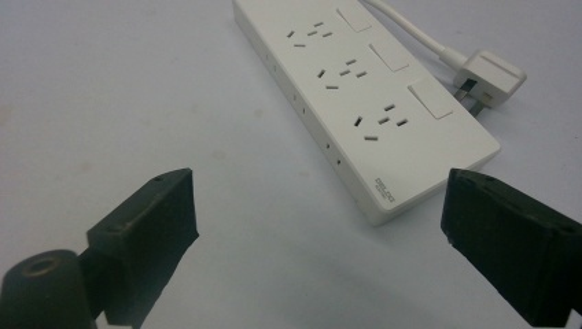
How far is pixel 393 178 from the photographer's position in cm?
16.4

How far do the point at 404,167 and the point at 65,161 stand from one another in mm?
217

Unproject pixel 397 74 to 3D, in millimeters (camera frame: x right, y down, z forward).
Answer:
(71, -60, 197)

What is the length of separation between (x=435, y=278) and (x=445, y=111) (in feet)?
0.325

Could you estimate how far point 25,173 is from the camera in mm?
194

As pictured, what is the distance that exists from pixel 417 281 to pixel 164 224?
0.142m

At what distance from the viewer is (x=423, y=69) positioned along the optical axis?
0.653 ft

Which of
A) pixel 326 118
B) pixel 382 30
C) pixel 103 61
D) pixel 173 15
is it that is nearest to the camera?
pixel 326 118

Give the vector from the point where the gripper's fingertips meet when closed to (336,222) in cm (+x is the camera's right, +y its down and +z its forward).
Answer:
(1.9, 2.6, 6.5)

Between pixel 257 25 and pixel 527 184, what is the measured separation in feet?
0.702

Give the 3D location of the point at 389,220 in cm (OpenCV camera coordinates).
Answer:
(5.8, 3.2, 17.3)

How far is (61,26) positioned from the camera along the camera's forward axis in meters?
0.260

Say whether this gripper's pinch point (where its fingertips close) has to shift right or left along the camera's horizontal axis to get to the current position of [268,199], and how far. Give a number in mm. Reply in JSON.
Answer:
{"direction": "left", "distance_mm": 22}

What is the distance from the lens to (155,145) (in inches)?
7.99

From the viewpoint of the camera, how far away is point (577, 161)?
0.196 m

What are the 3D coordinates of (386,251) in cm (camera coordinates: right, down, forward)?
(5.5, 4.9, 17.0)

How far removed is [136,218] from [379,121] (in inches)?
5.91

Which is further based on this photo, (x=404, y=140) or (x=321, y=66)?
(x=321, y=66)

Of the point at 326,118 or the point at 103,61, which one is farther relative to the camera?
the point at 103,61

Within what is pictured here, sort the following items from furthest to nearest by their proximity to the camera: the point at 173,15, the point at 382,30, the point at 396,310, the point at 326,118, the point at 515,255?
1. the point at 173,15
2. the point at 382,30
3. the point at 326,118
4. the point at 396,310
5. the point at 515,255

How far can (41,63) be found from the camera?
240mm

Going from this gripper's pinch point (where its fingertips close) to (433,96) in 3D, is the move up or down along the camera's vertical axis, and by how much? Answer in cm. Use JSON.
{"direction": "up", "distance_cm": 5.2}

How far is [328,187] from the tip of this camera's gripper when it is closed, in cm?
7.8

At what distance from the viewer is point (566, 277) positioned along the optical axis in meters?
0.061

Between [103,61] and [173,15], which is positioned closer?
[103,61]

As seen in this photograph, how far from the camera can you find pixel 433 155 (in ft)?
0.558

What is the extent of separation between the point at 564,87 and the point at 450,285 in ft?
0.608
